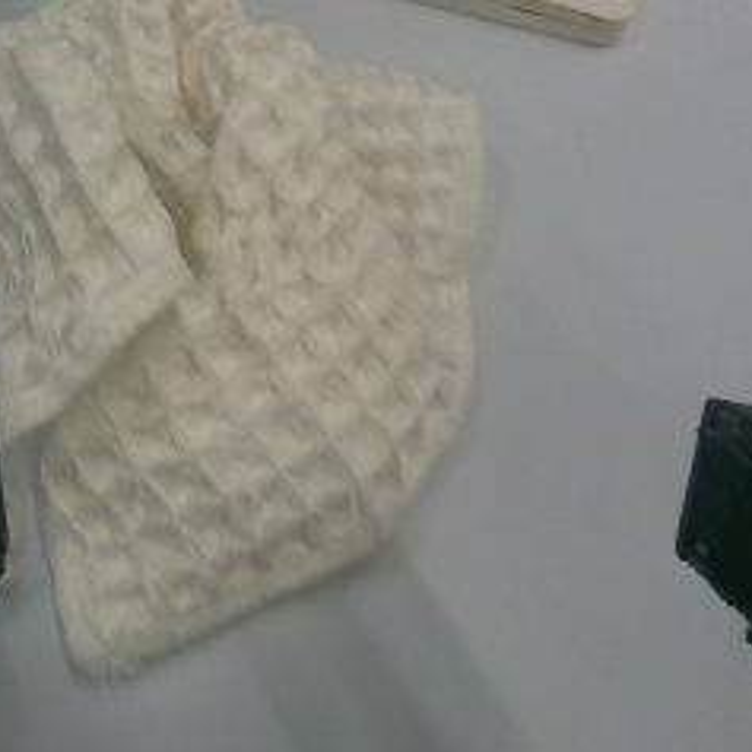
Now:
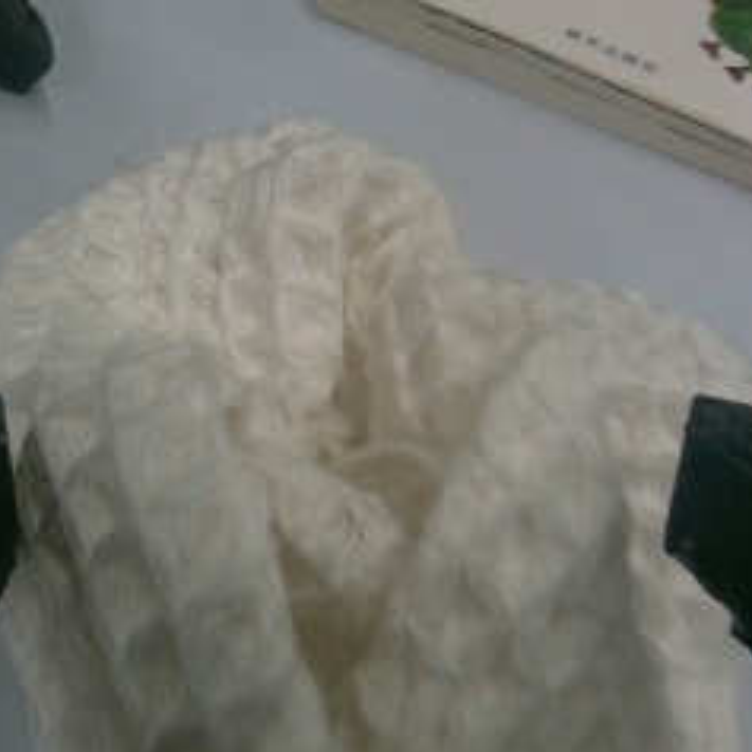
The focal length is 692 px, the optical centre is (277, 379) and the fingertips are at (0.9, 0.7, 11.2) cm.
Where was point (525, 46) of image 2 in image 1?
out of view
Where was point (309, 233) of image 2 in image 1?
[146, 16]
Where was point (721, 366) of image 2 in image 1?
[435, 91]
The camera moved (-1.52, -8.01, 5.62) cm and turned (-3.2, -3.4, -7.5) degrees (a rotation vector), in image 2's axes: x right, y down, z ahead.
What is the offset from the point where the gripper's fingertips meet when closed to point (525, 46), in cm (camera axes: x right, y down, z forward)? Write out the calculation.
In image 1: out of view, so can't triangulate
Depth by eye ~ 18.0 cm
Right of the camera = (x - centre x) * depth / focal length = (525 - 277) * 18.0 / 692 = 6.5 cm
Down from the camera = (y - centre y) * depth / focal length = (46 - 379) * 18.0 / 692 = -8.7 cm
Offset = (right, down, depth) - fingertips = (6.5, -8.7, 18.0) - (0.9, 0.7, 11.2) = (5.6, -9.4, 6.8) cm
Would closing now pinch that exact spot? no
